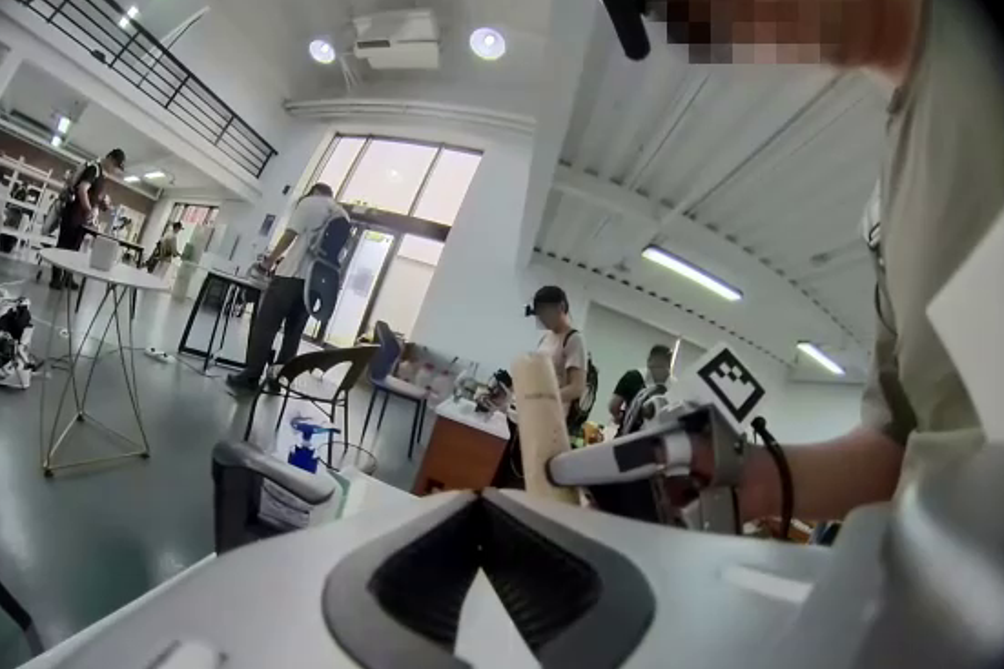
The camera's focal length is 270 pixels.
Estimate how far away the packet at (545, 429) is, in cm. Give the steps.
Physical size ≈ 3.5 cm
Opposite edges: (520, 434), (563, 426)
Apparent size = √((563 − 520)² + (434 − 426)²) = 44 px
Distance from the camera = focal length × physical size / apparent size = 270 × 3.5 / 44 = 21.5 cm
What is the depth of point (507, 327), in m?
4.002
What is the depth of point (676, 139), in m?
1.286
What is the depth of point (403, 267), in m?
4.407
